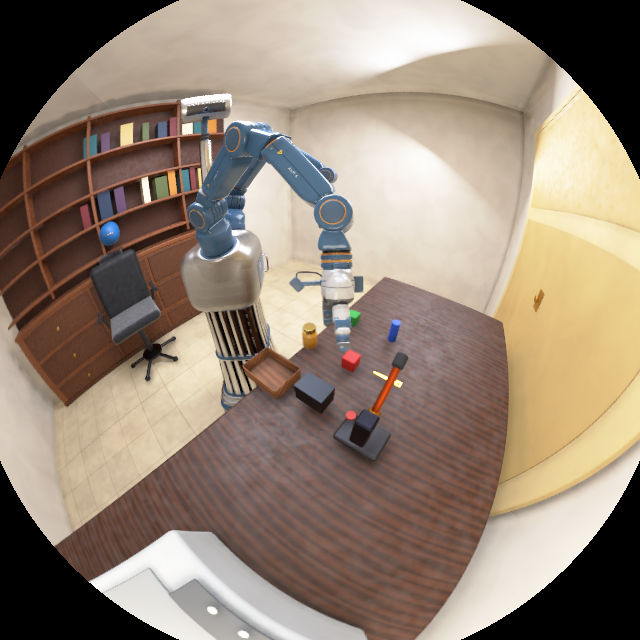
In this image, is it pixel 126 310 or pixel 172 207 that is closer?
pixel 126 310

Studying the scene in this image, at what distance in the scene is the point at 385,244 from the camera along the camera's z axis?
2557 mm

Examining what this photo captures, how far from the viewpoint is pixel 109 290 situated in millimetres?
1205

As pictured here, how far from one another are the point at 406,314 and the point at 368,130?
2.459 metres

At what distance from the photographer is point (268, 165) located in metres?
2.433

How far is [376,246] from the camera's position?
2652 mm

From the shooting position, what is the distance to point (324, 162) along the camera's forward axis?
2.392 metres

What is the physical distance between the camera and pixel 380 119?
163.3 centimetres

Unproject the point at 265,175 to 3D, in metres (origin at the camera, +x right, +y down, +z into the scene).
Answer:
(-0.790, -2.094, 2.486)

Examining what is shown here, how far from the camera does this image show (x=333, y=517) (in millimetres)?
331

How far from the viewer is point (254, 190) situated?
8.124 ft

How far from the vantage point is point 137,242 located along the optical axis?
1502 millimetres

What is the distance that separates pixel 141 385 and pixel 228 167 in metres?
2.029

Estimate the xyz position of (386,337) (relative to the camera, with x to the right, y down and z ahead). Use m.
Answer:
(0.275, 0.072, 0.839)

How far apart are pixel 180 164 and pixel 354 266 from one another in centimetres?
264.9

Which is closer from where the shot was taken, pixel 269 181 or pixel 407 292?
pixel 407 292

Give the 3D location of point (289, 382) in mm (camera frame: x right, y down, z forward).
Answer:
(-93, 191, 621)

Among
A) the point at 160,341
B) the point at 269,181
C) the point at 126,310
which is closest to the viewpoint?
the point at 126,310

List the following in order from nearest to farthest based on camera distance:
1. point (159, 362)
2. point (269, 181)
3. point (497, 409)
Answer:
point (497, 409), point (159, 362), point (269, 181)

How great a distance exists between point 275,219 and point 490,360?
3250 mm

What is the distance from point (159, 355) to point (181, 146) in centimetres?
224.6

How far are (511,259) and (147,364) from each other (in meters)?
3.814

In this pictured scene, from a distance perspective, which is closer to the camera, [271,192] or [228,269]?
[228,269]
